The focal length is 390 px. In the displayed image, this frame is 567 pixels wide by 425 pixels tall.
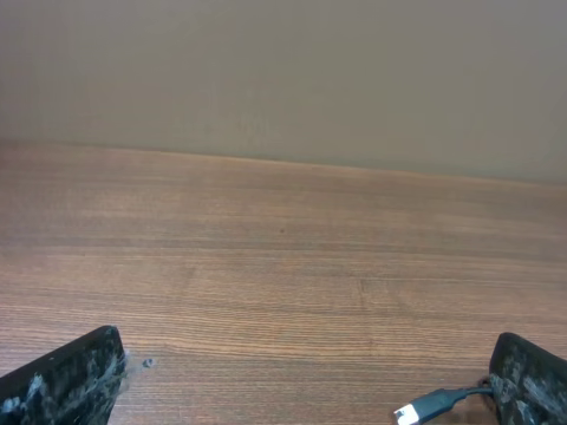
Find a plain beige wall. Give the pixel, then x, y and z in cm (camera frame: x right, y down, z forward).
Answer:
(312, 71), at (4.3, -20.5, 55.5)

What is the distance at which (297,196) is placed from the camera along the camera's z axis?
1.704 feet

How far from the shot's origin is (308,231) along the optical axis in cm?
44.7

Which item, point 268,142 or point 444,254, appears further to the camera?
point 268,142

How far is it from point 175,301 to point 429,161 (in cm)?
46.4

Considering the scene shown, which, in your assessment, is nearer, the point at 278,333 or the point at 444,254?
the point at 278,333

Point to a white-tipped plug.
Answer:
(409, 412)

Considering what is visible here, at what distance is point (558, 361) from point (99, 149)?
644 millimetres

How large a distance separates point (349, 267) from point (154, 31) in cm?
41.7

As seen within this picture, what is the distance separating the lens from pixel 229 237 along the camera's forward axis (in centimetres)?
42.8

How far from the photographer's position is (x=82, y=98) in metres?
0.59

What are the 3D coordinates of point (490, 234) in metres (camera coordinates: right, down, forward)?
(0.264, 0.028, 0.467)

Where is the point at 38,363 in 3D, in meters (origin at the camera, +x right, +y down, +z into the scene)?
(-0.046, 0.028, 0.075)

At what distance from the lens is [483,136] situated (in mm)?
592

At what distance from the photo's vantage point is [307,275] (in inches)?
14.96

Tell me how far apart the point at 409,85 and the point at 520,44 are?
0.16 meters

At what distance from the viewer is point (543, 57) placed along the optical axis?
52.8 centimetres

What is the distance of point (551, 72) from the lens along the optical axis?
53.8 cm

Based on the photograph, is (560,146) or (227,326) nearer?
(227,326)
